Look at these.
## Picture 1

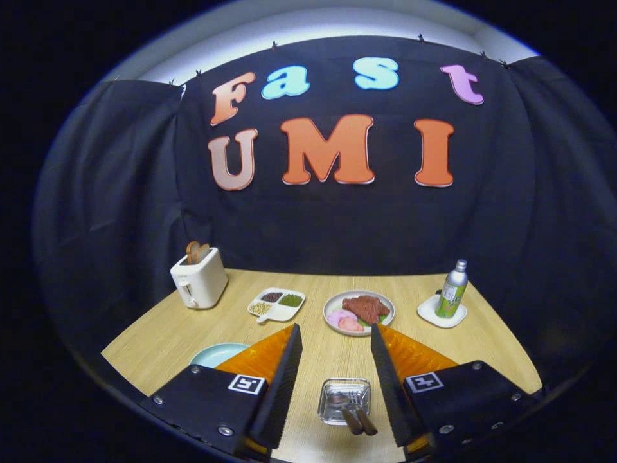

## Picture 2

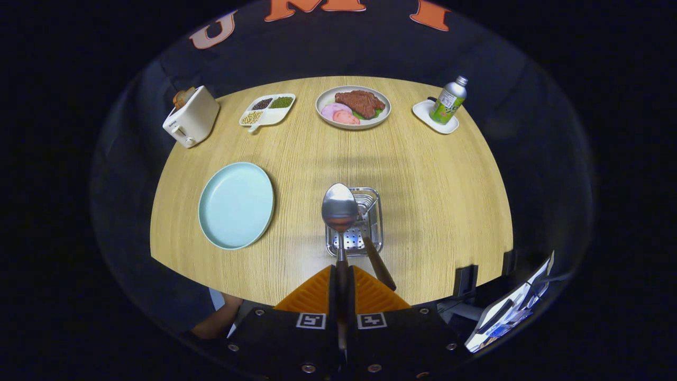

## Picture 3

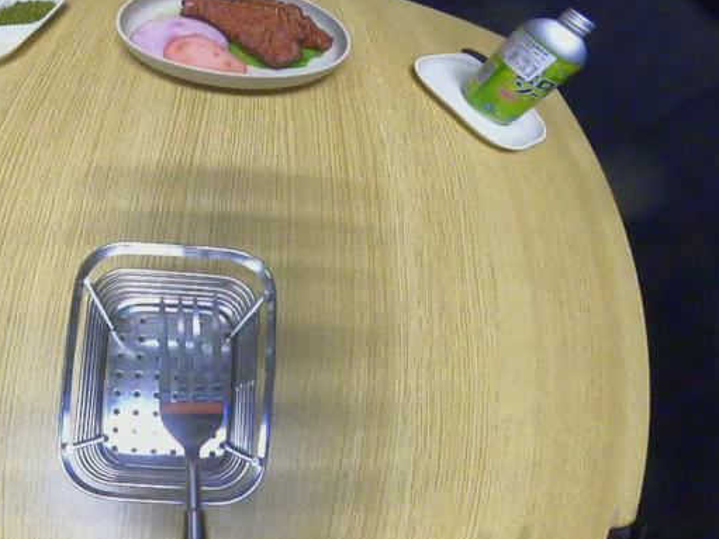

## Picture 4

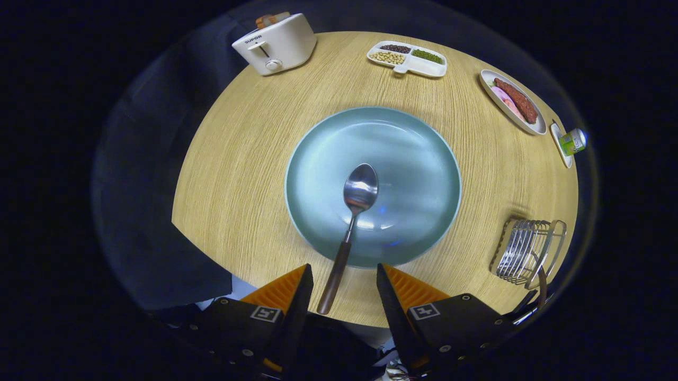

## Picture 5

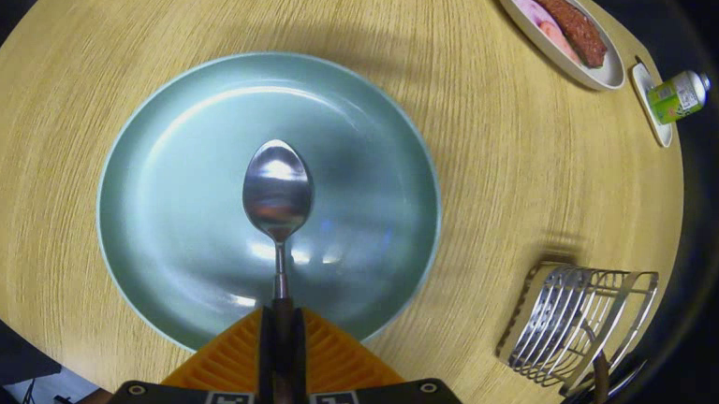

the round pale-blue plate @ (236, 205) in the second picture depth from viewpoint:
0.330 m
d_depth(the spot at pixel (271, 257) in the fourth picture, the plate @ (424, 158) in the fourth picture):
0.035 m
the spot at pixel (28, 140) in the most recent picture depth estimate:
0.155 m
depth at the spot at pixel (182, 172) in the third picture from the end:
0.291 m
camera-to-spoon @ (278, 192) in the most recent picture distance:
0.169 m
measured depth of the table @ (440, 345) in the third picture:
0.307 m
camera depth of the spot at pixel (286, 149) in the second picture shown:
0.382 m
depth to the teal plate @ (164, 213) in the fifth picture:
0.170 m
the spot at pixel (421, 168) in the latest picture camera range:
0.179 m
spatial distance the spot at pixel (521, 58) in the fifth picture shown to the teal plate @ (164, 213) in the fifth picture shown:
0.343 m
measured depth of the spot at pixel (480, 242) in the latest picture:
0.210 m
